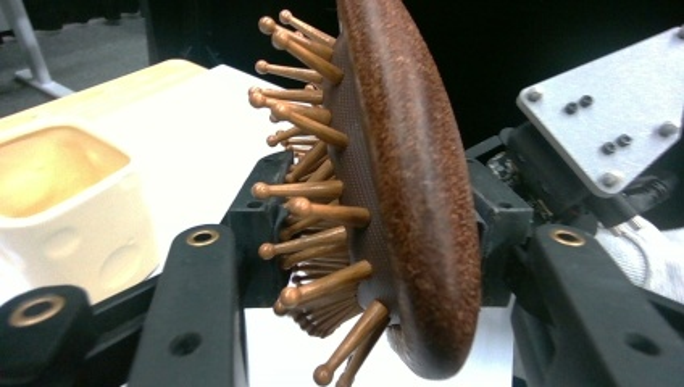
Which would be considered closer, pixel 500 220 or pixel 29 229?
pixel 500 220

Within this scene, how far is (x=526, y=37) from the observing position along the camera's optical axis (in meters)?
0.683

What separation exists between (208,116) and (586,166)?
43.4 cm

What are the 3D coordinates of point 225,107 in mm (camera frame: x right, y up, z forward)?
(-162, 120, 485)

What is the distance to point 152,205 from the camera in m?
0.335

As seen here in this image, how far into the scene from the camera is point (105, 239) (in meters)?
0.214

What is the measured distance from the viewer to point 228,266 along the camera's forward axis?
67 millimetres

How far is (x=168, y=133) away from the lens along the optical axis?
0.422 m

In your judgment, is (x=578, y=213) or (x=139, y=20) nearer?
(x=578, y=213)

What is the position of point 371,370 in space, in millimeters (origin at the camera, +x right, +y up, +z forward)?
(22, -132, 261)

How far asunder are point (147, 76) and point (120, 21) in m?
2.113

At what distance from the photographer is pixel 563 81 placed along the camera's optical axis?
14.6cm

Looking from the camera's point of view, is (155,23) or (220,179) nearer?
(220,179)

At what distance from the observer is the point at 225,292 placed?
0.061 metres

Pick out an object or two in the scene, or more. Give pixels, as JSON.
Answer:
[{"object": "cup", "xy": [65, 200]}, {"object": "hairbrush", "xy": [412, 176]}]

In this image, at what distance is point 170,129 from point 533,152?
0.406 meters

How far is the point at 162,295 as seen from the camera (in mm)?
60

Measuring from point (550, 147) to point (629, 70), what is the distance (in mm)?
42
